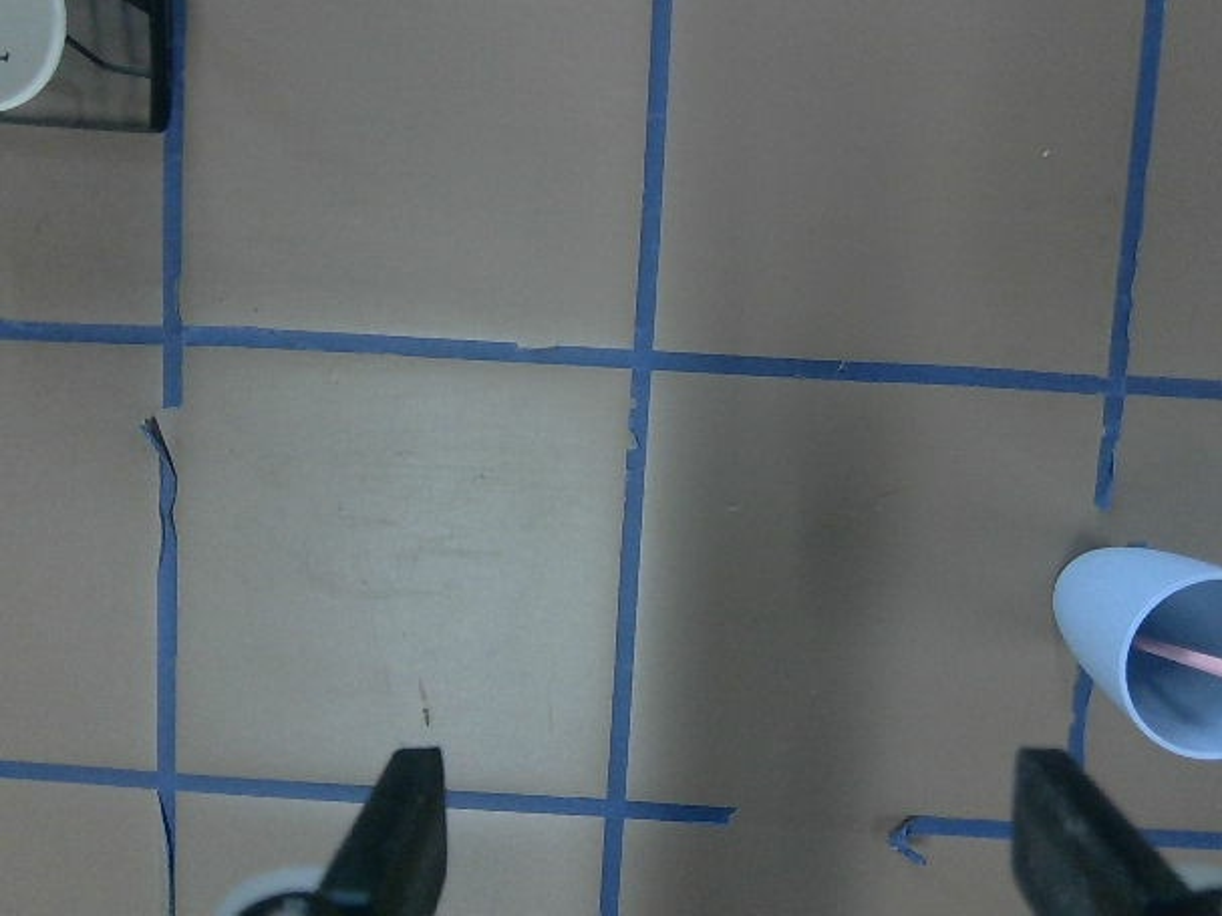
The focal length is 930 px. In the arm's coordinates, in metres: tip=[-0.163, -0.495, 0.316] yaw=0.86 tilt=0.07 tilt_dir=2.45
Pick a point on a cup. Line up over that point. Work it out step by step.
Cup: at (1116, 592)
Spot straight below the gripper: (680, 520)
Offset right in the image ≈ 0.192 m
Offset up in the image ≈ -0.028 m
Image right, in the arm's axes = (cos(yaw), sin(yaw)) = (cos(0.86), sin(0.86)) = (0.652, 0.758)
Image up, in the arm's axes = (-sin(yaw), cos(yaw)) = (-0.758, 0.652)
Move = offset right × image right + offset up × image up = 0.192 × (0.652, 0.758) + (-0.028) × (-0.758, 0.652) = (0.146, 0.127) m
Target = tip + move = (-0.163, -0.495) + (0.146, 0.127) = (-0.017, -0.368) m
Length of the move = √(0.146² + 0.127²) = 0.194 m
Lined up before moving (within 0.02 m)? 0.194 ≥ 0.02, so no
